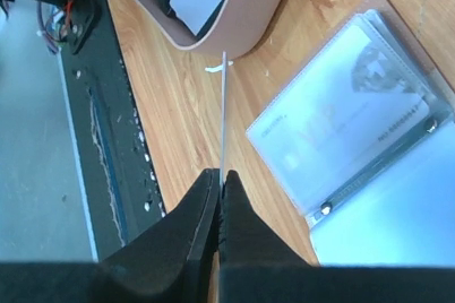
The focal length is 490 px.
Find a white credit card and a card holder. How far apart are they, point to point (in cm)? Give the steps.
White credit card: at (352, 102), depth ≈ 23.4 cm
Card holder: at (335, 175), depth ≈ 24.5 cm
Difference in the image plane ≈ 3.7 cm
Depth difference = 24.5 − 23.4 = 1.1 cm
Straight-line distance = √(difference in the image plane² + depth difference²) = √(3.7² + 1.1²) = 3.9 cm
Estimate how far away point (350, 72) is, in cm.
23.3
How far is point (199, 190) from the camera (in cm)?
12.2
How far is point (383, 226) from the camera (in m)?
0.22
